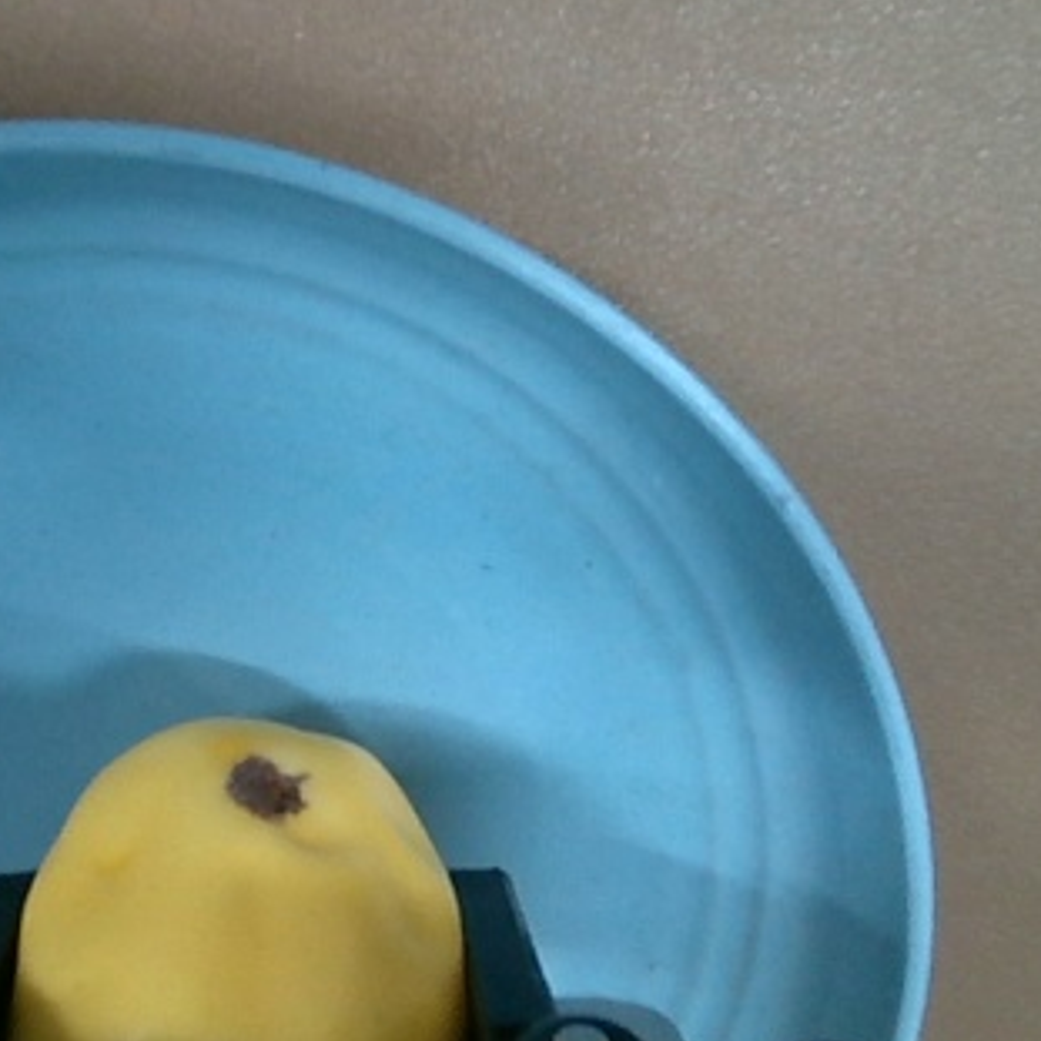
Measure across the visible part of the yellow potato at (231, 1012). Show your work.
Real size ≈ 4.3 cm
Endpoints: (16, 1001), (460, 1024)
Size in the image = √((460 - 16)² + (1024 - 1001)²) = 445 px
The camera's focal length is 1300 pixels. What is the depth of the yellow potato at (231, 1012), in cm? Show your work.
Depth = focal length × real size / size in the image = 1300 × 4.3 / 445 = 12.6 cm
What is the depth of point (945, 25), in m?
0.142
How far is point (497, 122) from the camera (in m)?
0.146
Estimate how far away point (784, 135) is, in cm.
14.6
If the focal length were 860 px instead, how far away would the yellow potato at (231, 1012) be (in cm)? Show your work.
Depth = focal length × real size / size in the image = 860 × 4.3 / 445 = 8.3 cm
